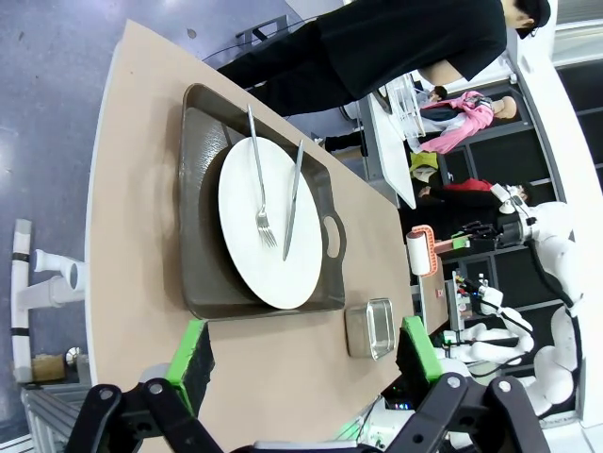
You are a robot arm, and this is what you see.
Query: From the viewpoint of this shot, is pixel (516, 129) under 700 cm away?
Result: yes
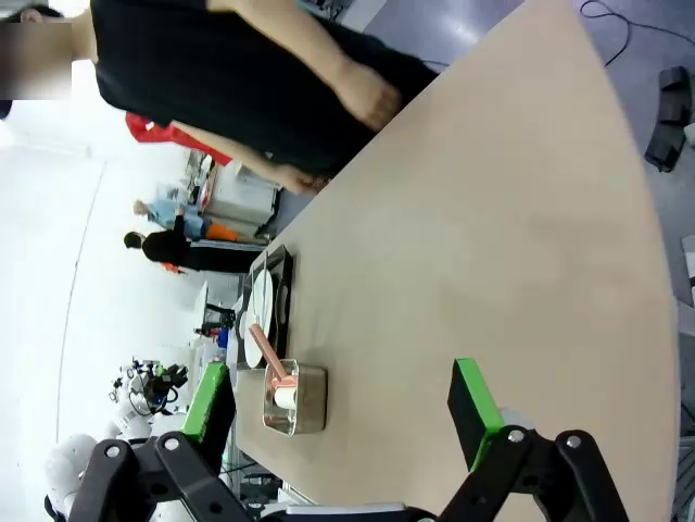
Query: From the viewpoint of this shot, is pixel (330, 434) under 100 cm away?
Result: yes
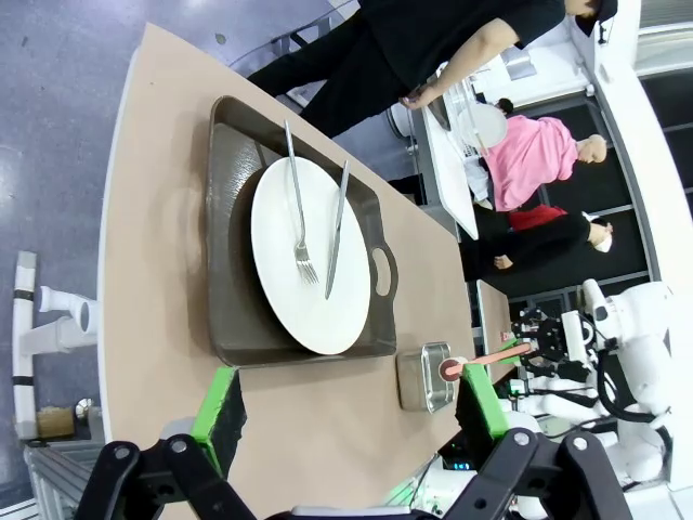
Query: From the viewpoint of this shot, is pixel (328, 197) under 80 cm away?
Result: yes
